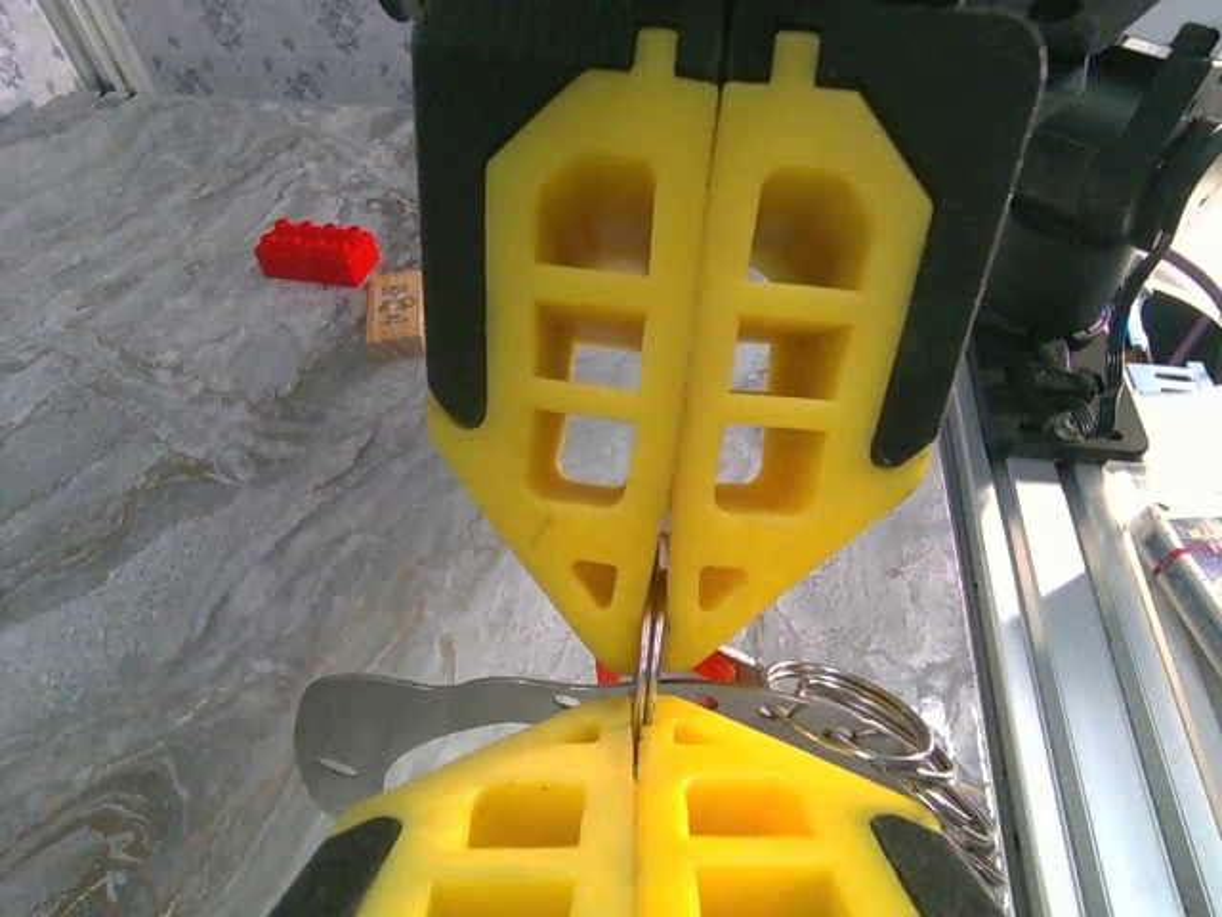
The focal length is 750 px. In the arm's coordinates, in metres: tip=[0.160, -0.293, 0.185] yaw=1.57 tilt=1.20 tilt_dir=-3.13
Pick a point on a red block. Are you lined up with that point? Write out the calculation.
Red block: at (337, 256)
Going straight down, the gripper lands: below the picture
Gap right in the picture ≈ -0.175 m
Gap up in the picture ≈ 0.347 m
Picture right, in the arm's axes = (cos(yaw), sin(yaw)) = (cos(1.57), sin(1.57)) = (0.001, 1.000)
Picture up, in the arm's axes = (-sin(yaw), cos(yaw)) = (-1.000, 0.001)
Move = gap right × picture right + gap up × picture up = -0.175 × (0.001, 1.000) + 0.347 × (-1.000, 0.001) = (-0.347, -0.175) m
Target = tip + move = (0.160, -0.293) + (-0.347, -0.175) = (-0.187, -0.468) m
Distance to move = √((-0.347)² + (-0.175)²) = 0.389 m
Lined up (within 0.02 m)? 0.389 ≥ 0.02, so no
